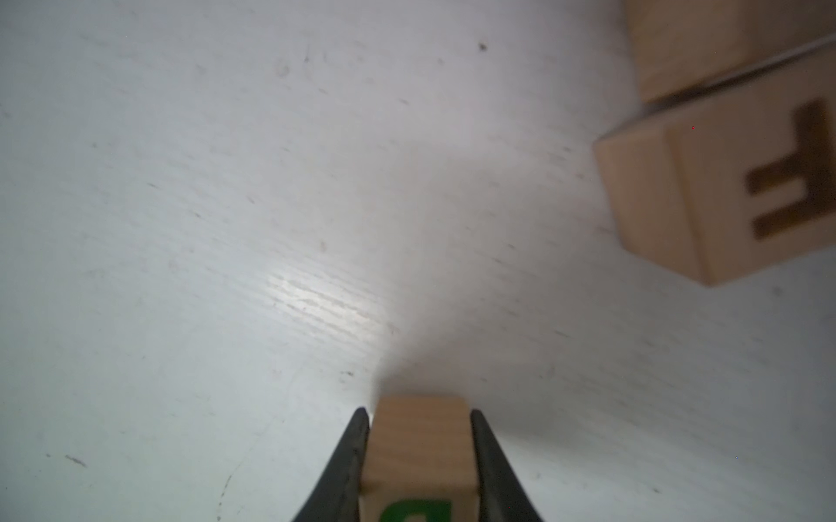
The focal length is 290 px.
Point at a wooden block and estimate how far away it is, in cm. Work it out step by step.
Location: (419, 479)
Edge pixels: (365, 459), (475, 459)
Size in the image = 475 − 365 = 110 px
Real size ≈ 2.8 cm
Distance from the camera = focal length × real size ÷ size in the image = 290 × 2.8 ÷ 110 = 7.4 cm
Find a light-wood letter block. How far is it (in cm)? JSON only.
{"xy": [695, 40], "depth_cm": 5.5}
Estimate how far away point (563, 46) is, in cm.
7.4
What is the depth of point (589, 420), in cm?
9.8
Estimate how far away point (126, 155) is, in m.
0.091
